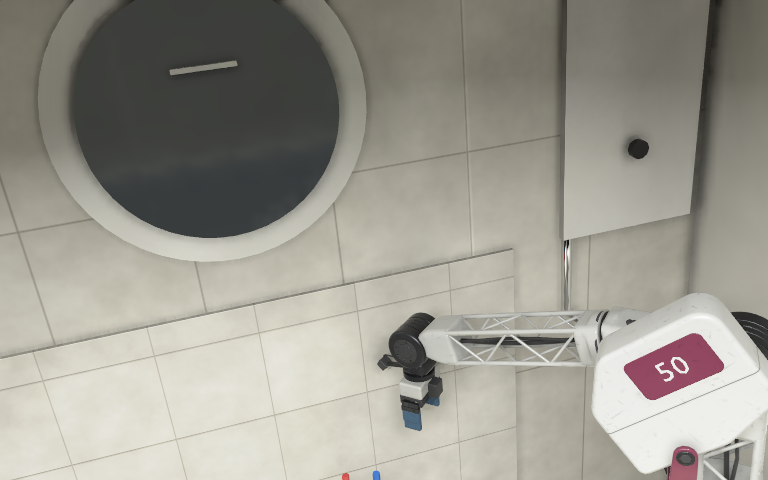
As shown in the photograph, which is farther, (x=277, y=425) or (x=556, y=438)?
(x=556, y=438)

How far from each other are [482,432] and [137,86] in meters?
1.17

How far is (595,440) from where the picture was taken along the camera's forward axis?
198.5cm

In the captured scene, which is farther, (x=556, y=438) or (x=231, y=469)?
(x=556, y=438)

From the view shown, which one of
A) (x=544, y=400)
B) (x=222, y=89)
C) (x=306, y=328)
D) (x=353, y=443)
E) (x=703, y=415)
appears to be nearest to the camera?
(x=703, y=415)

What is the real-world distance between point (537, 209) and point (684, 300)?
0.67 meters

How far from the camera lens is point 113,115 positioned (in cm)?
129.3

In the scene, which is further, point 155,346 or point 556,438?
point 556,438

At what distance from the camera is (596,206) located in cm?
166.5

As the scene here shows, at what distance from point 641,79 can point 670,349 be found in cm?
78.8

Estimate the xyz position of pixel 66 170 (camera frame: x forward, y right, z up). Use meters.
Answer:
(1.326, -0.583, 0.128)

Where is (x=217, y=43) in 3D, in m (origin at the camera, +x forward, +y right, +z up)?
(1.296, -0.299, 0.352)

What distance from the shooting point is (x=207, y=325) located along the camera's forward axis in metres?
1.52

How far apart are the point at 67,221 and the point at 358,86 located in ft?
2.01

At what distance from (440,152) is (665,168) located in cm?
55.6

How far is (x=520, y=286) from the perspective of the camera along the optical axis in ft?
5.63

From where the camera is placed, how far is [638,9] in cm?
150.6

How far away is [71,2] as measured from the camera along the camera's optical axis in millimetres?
1229

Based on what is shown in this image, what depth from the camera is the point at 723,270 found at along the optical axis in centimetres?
171.9

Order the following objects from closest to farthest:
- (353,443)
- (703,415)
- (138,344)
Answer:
(703,415) → (138,344) → (353,443)

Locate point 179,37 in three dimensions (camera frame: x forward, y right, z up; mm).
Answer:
(1274, -361, 357)

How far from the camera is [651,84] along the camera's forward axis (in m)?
1.58

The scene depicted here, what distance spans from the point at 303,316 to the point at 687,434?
82.2cm
